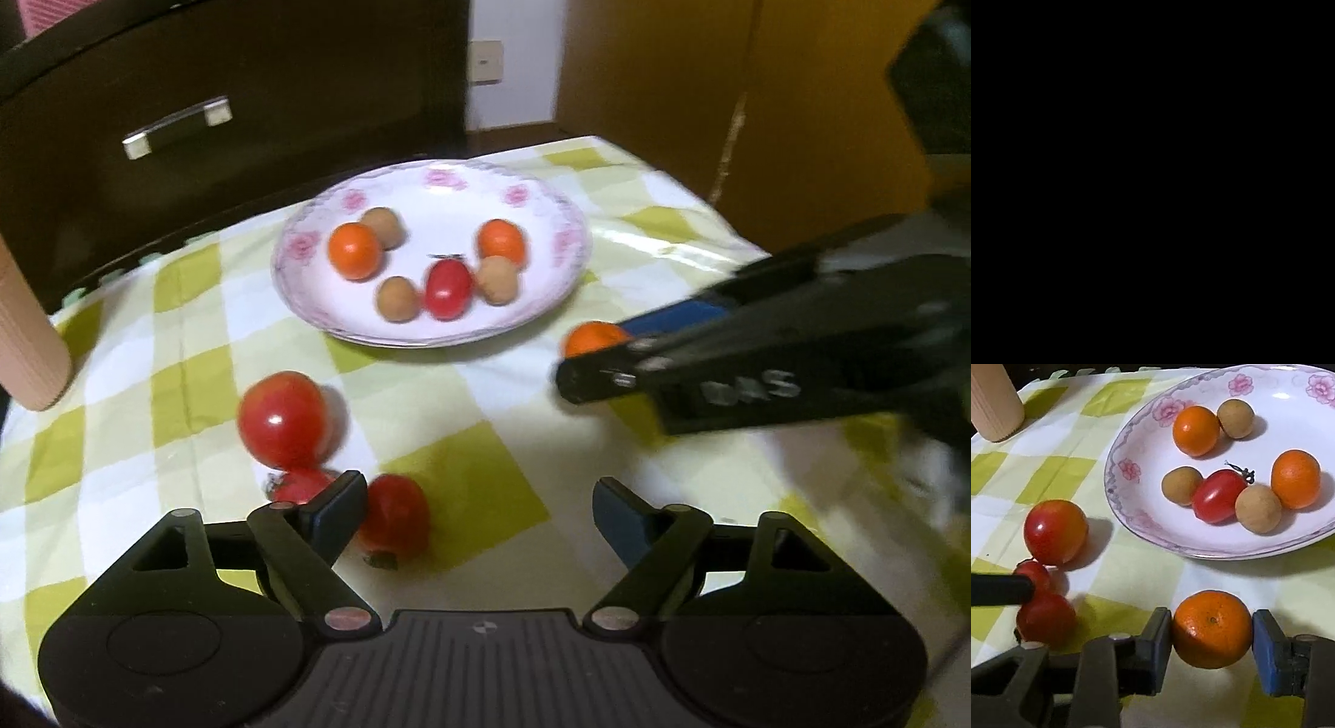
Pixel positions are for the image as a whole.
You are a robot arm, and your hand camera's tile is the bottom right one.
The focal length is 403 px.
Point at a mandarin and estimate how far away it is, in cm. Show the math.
Location: (1213, 629)
Opposite edges: (1212, 590), (1212, 669)
Apparent size = 669 - 590 = 79 px
Actual size ≈ 2.9 cm
Distance from the camera = focal length × actual size / apparent size = 403 × 2.9 / 79 = 14.8 cm
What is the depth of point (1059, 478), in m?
0.31
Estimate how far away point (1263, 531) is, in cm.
21.6
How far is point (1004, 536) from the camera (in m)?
0.28
